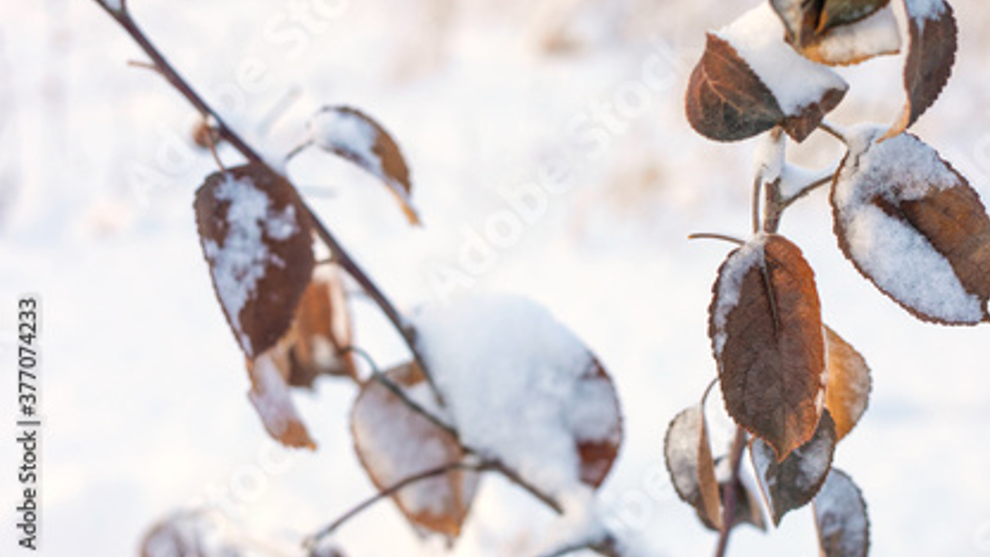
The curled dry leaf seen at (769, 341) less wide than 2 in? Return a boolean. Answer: True
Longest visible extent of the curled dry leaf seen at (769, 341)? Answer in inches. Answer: 2.4 in
